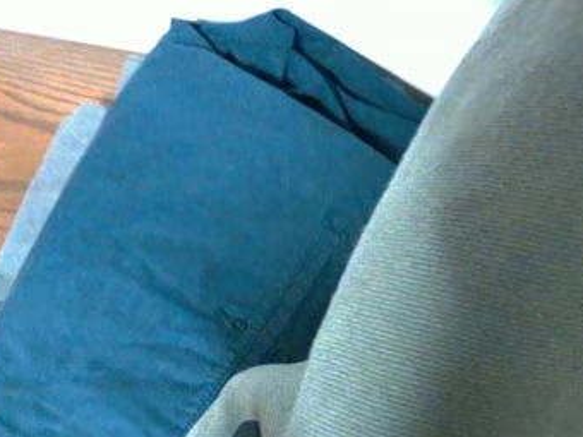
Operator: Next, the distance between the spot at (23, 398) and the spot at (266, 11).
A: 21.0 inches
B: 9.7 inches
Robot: B
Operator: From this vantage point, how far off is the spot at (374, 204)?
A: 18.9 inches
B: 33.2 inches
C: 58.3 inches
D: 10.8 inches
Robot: D
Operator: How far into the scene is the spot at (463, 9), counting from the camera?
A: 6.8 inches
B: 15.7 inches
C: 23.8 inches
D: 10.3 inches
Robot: D
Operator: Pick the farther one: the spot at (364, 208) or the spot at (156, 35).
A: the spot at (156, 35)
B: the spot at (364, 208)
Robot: A
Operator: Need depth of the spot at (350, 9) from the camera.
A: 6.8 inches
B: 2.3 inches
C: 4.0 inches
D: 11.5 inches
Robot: D
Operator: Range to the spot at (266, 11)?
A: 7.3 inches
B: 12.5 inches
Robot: B
